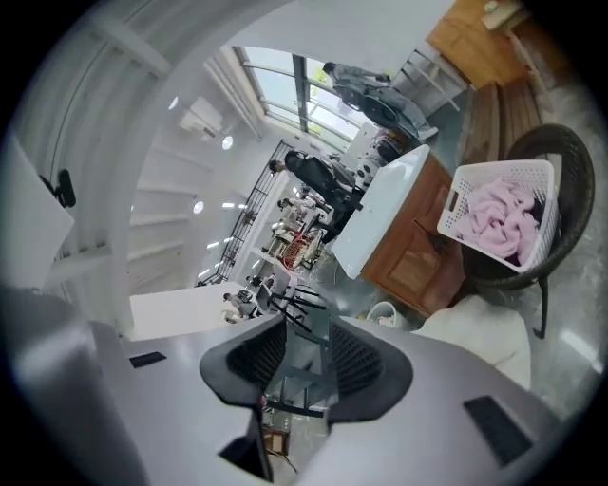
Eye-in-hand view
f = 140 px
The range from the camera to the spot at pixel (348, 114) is 3.02m.
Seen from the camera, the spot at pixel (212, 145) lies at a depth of 4.07m.
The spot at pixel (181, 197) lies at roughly 4.17m from the camera.
